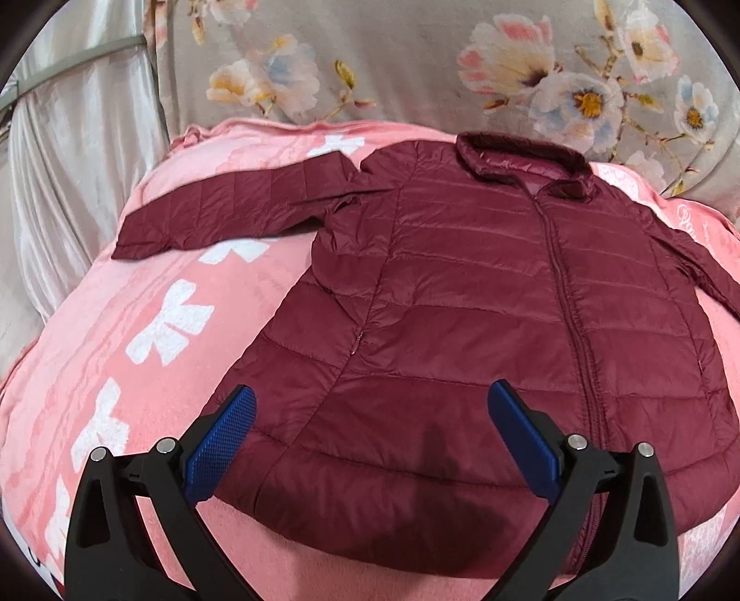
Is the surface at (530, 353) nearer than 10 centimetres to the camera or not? no
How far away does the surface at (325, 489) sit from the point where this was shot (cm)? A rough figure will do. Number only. 12
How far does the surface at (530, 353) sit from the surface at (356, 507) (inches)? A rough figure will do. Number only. 6
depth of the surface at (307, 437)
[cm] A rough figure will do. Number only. 15
